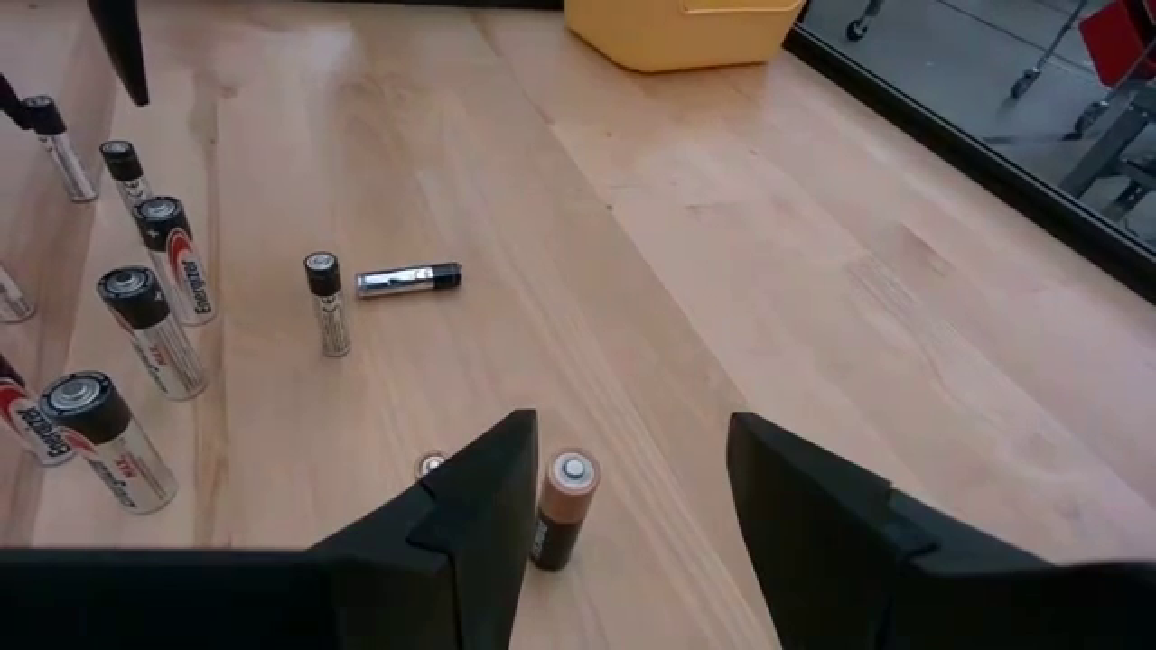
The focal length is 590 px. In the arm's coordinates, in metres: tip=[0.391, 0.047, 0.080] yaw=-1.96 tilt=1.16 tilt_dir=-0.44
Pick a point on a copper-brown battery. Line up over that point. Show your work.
Copper-brown battery: at (564, 506)
Spot straight below the gripper: (585, 610)
Error right in the image ≈ -0.010 m
Error up in the image ≈ 0.010 m
Image right, in the arm's axes = (cos(yaw), sin(yaw)) = (cos(-1.96), sin(-1.96)) = (-0.379, -0.925)
Image up, in the arm's axes = (-sin(yaw), cos(yaw)) = (0.925, -0.379)
Move = error right × image right + error up × image up = -0.010 × (-0.379, -0.925) + 0.010 × (0.925, -0.379) = (0.013, 0.005) m
Goal = tip + move = (0.391, 0.047) + (0.013, 0.005) = (0.404, 0.052) m
Length of the move = √(0.013² + 0.005²) = 0.014 m
Already lined up (within 0.02 m)? 0.014 < 0.02, so yes
